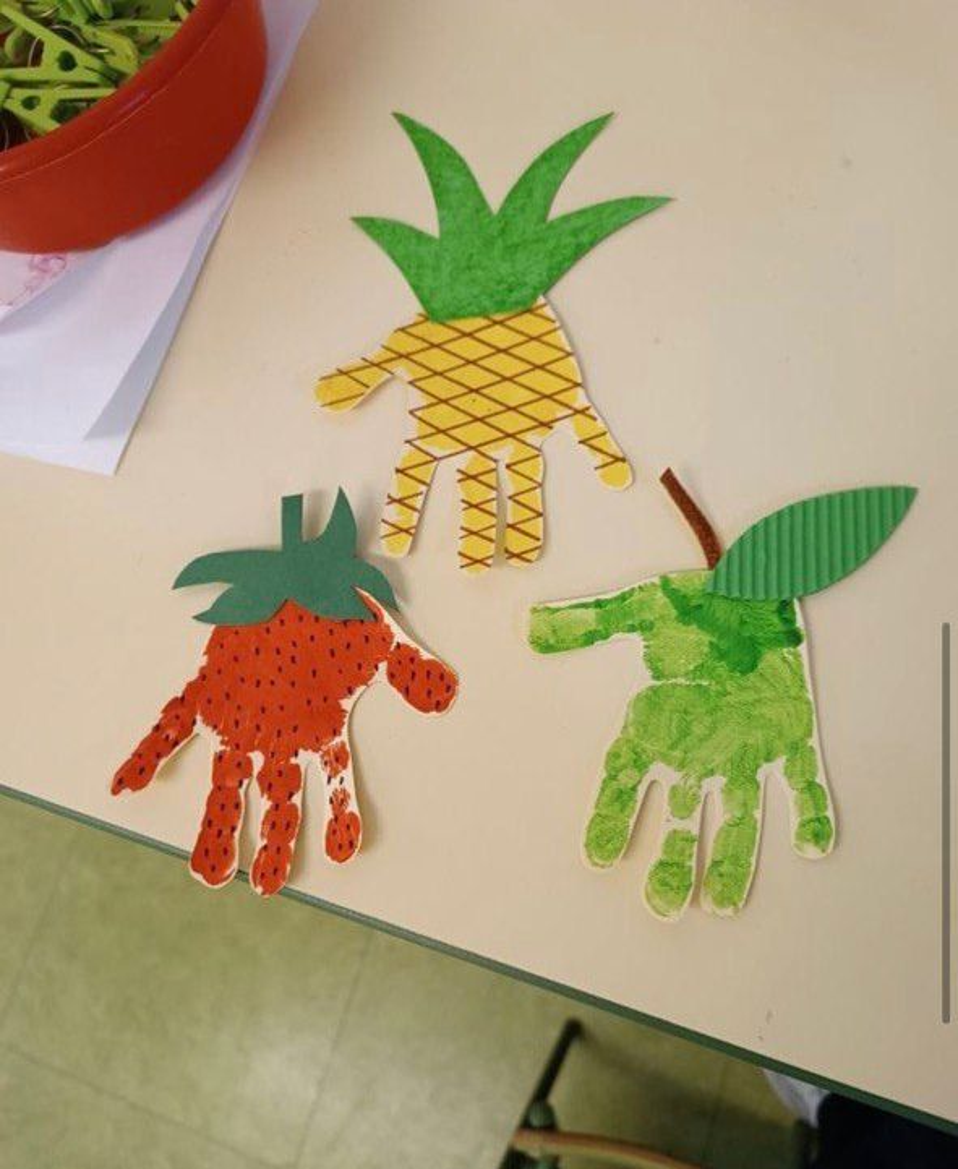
the green paper strawberry leaf at x=292, y=573 camera depth	64.1 cm
the dark green corrugated paper leaf at x=811, y=543 z distance from camera	61.1 cm
the surface at x=830, y=733/the surface at x=239, y=287 closer to camera	the surface at x=830, y=733
measured depth of the apple handprint craft at x=723, y=689	60.0 cm
the surface at x=21, y=745 depth estimate	65.3 cm
